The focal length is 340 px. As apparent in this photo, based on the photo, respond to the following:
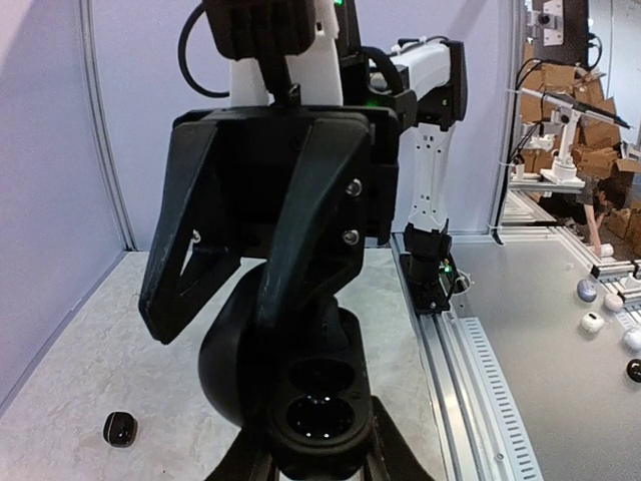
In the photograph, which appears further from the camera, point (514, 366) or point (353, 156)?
point (514, 366)

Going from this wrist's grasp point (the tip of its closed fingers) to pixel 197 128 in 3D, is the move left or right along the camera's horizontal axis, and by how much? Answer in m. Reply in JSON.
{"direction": "left", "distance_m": 0.046}

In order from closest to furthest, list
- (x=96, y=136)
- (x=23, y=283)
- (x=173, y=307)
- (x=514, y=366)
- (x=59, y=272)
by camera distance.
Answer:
(x=173, y=307) → (x=514, y=366) → (x=23, y=283) → (x=59, y=272) → (x=96, y=136)

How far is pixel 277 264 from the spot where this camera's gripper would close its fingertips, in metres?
0.047

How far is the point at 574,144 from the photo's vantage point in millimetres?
3005

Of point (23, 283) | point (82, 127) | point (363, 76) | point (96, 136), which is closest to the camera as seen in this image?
point (363, 76)

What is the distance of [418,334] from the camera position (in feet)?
1.822

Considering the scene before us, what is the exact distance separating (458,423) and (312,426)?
1.404 ft

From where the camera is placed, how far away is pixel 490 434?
36.5 centimetres

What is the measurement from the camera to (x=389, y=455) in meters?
0.061

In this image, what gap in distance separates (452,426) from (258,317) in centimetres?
43.6

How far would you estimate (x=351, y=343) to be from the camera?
0.093 m

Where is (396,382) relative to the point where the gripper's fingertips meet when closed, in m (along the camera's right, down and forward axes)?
(0.116, 0.164, 0.375)

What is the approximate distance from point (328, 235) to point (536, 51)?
0.874 meters

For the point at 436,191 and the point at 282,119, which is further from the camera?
the point at 436,191

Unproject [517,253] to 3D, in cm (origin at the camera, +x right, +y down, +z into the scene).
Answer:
(50.0, 4.2, 75.6)

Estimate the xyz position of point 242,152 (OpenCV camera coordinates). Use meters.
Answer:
(-0.029, -0.033, 0.129)

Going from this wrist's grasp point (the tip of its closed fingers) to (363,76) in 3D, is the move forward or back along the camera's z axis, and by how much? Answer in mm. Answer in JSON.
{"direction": "forward", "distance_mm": 135}

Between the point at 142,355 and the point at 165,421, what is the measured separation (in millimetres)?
154

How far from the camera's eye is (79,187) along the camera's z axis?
2.262 ft

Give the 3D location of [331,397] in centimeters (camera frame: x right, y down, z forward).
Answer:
(0.3, 3.8, 7.5)

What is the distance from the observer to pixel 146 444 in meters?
0.370

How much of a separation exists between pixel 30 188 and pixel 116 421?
19.36 inches

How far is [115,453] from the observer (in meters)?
0.349

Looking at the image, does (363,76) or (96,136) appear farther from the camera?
(96,136)

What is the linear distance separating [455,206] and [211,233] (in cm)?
79.9

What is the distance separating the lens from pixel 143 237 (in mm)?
907
